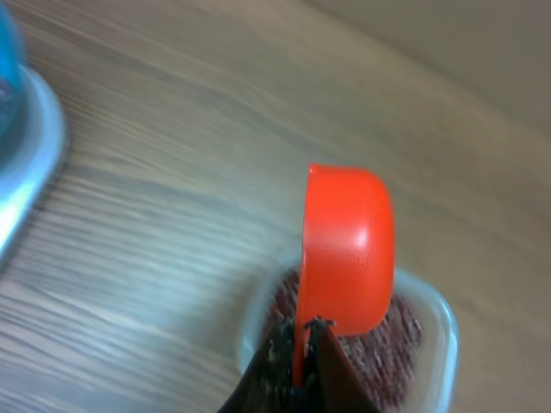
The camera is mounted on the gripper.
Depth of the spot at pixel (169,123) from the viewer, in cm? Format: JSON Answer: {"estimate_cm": 35.2}
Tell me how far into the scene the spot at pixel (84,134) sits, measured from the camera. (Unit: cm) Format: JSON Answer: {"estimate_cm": 33.5}
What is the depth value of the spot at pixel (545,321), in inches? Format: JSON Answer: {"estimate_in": 14.6}
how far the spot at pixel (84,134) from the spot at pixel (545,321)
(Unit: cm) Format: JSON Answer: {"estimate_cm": 48.9}
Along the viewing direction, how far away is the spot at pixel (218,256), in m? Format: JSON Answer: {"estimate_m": 0.329}
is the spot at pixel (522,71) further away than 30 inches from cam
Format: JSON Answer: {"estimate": false}
